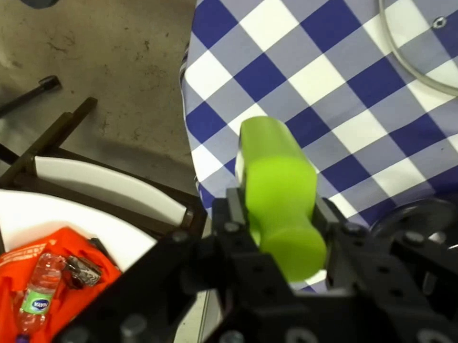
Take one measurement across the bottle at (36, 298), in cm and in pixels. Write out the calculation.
True size: about 6.0 cm
Edges: (25, 294), (49, 303)
Apparent size = sqrt((49 - 25)^2 + (303 - 294)^2) = 26 px
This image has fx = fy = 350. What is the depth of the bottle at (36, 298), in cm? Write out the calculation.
Distance = focal length * true size / apparent size = 350 * 6.0 / 26 = 80.8 cm
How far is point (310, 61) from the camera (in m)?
0.370
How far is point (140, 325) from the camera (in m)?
0.085
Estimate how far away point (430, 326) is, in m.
0.076
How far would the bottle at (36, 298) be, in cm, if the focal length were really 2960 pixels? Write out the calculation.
Distance = focal length * true size / apparent size = 2960 * 6.0 / 26 = 683.1 cm
